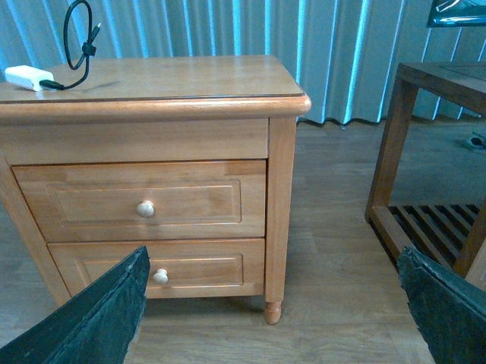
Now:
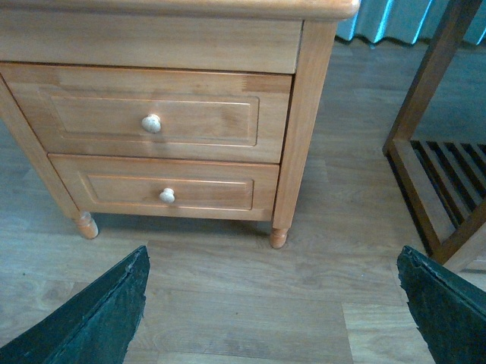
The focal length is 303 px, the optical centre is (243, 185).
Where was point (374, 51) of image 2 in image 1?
[345, 130]
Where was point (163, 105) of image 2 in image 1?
[156, 192]
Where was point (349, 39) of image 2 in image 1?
[322, 122]
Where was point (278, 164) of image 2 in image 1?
[263, 237]
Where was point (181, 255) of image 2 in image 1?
[176, 339]
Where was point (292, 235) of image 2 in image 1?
[287, 309]
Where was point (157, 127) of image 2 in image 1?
[151, 211]
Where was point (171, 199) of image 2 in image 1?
[165, 279]
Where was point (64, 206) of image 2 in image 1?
[58, 296]
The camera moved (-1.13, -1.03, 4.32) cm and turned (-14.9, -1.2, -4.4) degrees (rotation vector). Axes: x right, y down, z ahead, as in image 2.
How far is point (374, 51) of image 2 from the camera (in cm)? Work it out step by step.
In image 1: (345, 130)
Lens distortion: small
Without the rotation = (345, 130) rotated by (14.9, 1.2, 4.4) degrees = (369, 51)
Parallax in x = 369 − 374 = -5 px, too small to triangulate
Estimated depth ≈ 139.0 cm
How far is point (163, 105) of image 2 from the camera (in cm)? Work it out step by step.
In image 1: (156, 192)
Lens distortion: small
Without the rotation = (156, 192) rotated by (14.9, 1.2, 4.4) degrees = (163, 105)
Parallax in x = 163 − 163 = 0 px, too small to triangulate
Estimated depth ≈ 40.4 cm
